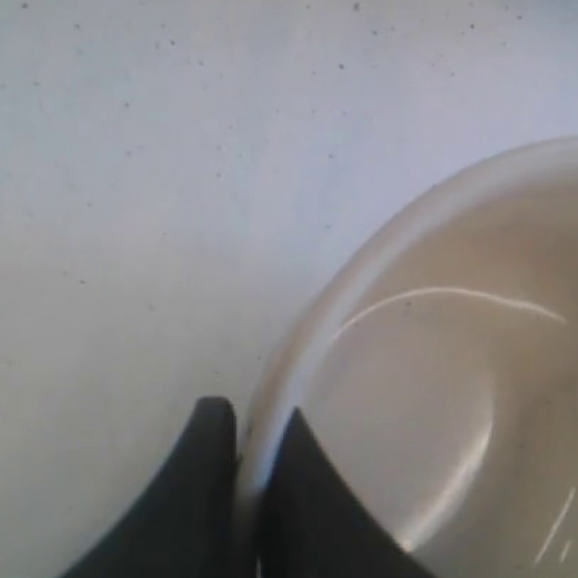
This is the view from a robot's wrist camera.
how much further forward from the fingertips to the bowl @ 517,385
(in centimetres) Answer in JSON. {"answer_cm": 5.0}
What lateral offset separates the bowl @ 517,385 from the gripper's fingertips in centimetres? Answer in JSON. Use signs: + is left. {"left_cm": -6.3}
